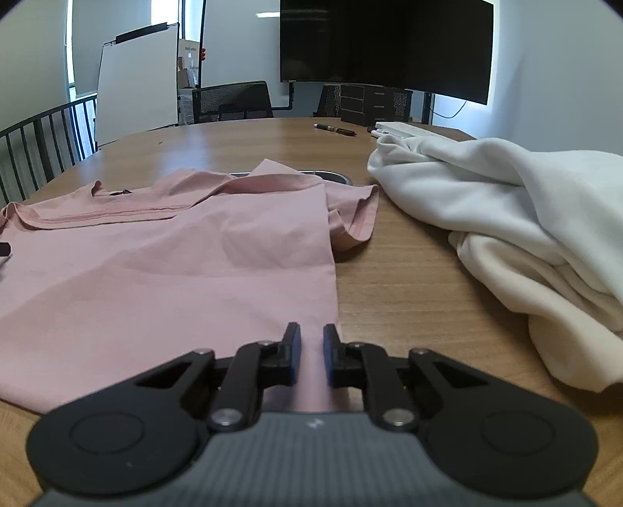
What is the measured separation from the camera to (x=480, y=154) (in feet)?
0.78

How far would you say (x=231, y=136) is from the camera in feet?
2.34

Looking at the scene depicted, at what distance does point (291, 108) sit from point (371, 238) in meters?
1.80

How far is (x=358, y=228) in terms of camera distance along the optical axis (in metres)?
0.30

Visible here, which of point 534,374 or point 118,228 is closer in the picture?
point 534,374

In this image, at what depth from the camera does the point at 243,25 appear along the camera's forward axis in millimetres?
1512

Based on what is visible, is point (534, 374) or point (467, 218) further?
point (467, 218)

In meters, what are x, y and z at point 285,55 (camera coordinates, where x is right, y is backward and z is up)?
(-0.169, -1.546, 1.266)

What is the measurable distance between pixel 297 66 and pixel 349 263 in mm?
1801

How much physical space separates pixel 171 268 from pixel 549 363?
31.3cm

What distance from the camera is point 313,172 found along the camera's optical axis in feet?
1.50

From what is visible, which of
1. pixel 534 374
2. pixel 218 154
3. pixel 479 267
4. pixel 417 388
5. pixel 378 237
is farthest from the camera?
pixel 218 154

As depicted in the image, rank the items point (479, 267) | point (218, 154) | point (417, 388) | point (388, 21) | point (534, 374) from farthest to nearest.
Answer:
1. point (388, 21)
2. point (218, 154)
3. point (479, 267)
4. point (534, 374)
5. point (417, 388)

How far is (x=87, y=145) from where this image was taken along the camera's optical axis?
1.72 meters

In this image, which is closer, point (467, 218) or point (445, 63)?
point (467, 218)

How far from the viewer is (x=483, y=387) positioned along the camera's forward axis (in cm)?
6.0

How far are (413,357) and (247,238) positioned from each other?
0.19 m

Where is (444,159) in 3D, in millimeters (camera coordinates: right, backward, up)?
(144, -284, 104)

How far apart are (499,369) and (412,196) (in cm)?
21.1

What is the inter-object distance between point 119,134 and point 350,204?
2.21m

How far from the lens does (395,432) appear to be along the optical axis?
2.02 inches

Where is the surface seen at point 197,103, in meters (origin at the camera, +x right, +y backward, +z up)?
(-0.772, -1.683, 1.020)

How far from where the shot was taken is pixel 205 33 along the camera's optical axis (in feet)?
5.00
